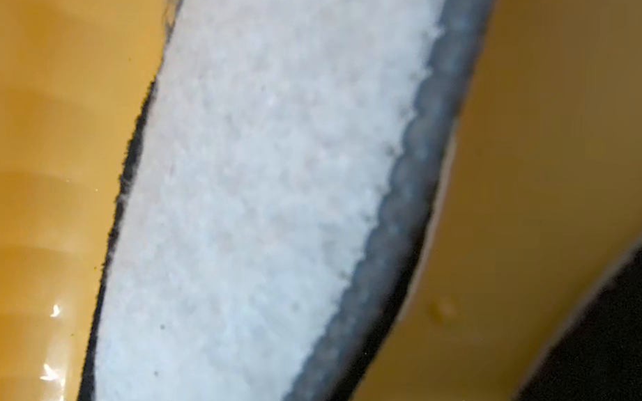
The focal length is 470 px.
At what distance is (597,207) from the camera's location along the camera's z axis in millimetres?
81

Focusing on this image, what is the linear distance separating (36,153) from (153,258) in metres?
0.058

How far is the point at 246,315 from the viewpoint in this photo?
0.249ft

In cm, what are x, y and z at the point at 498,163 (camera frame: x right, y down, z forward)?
(2.7, -0.6, 8.6)

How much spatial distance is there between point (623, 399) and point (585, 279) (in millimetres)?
16

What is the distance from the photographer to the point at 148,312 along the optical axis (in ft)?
0.314

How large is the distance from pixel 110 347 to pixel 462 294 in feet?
0.254

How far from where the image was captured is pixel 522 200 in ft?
0.278

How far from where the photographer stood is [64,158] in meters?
0.126

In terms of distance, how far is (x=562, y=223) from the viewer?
0.083 metres

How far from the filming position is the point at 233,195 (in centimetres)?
8.0

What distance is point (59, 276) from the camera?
0.134m

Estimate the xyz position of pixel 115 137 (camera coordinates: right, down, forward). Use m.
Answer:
(-0.059, -0.017, 0.125)

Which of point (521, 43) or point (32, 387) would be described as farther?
point (32, 387)

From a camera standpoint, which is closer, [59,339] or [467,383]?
[467,383]

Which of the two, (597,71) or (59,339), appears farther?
(59,339)
